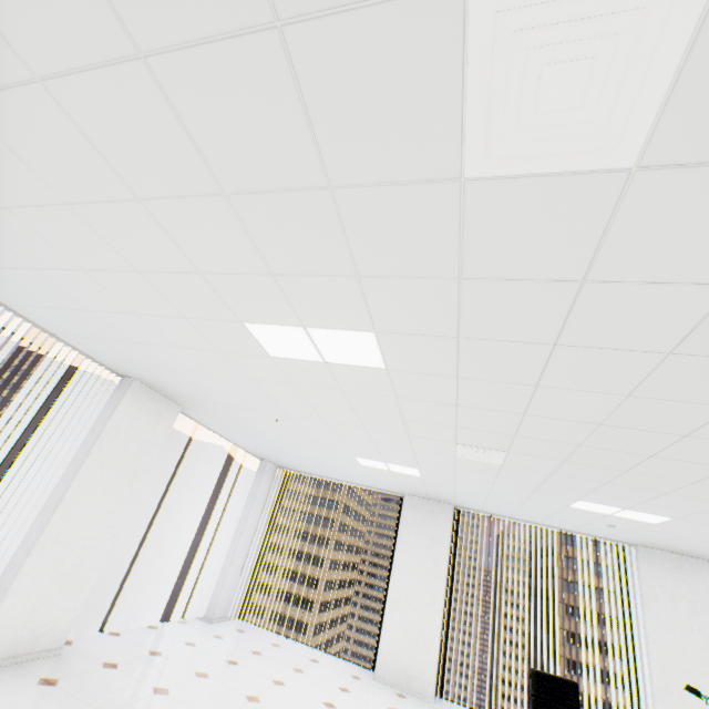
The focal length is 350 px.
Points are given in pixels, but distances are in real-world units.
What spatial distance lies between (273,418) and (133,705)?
3032 mm

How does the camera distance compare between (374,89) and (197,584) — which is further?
(197,584)

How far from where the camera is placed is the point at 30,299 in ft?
10.3

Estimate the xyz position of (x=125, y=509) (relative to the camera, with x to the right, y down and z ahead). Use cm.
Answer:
(-298, 201, 462)

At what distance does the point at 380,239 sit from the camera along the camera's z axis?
1562mm

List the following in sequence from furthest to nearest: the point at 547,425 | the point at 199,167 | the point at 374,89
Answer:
the point at 547,425
the point at 199,167
the point at 374,89

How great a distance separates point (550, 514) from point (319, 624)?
76566 millimetres

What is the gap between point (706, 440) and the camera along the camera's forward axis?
240 cm

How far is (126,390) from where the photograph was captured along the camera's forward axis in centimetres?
450

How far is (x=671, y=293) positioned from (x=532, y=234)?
2.11ft

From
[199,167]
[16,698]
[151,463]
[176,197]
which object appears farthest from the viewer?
[151,463]

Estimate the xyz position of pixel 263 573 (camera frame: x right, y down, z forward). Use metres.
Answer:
(-17.68, 42.32, 68.56)

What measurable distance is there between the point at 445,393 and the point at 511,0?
7.40 ft

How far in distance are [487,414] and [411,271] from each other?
5.61 ft

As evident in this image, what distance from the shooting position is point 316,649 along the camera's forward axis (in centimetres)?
666

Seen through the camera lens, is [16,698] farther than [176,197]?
Yes

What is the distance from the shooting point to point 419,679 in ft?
19.1

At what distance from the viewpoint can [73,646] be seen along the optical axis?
13.9 feet

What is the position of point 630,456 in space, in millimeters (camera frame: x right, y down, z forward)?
(2290, 849, 2938)

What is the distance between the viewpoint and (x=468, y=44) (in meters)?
0.92

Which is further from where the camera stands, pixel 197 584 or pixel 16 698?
pixel 197 584

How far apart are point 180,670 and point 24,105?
5.79m

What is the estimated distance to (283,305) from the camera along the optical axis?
7.26 ft
